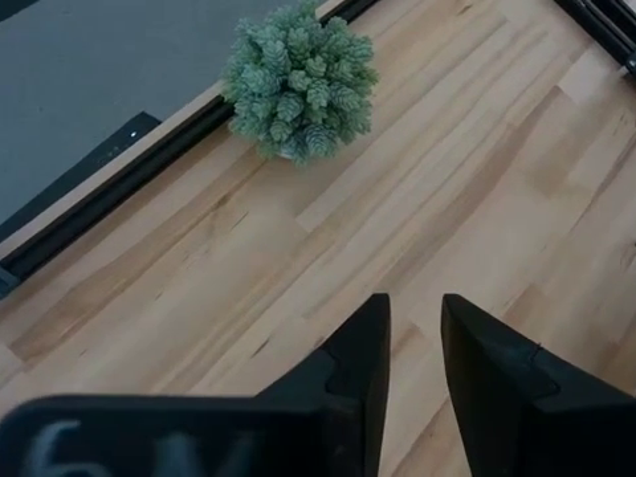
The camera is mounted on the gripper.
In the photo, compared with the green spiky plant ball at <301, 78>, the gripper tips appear lower.
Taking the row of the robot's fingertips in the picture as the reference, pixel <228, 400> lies below it.
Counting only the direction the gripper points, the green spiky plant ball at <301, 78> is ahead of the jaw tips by 291 millimetres.
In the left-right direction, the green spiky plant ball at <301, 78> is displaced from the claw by 79 millimetres left.
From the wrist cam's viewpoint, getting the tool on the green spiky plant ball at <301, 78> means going up.
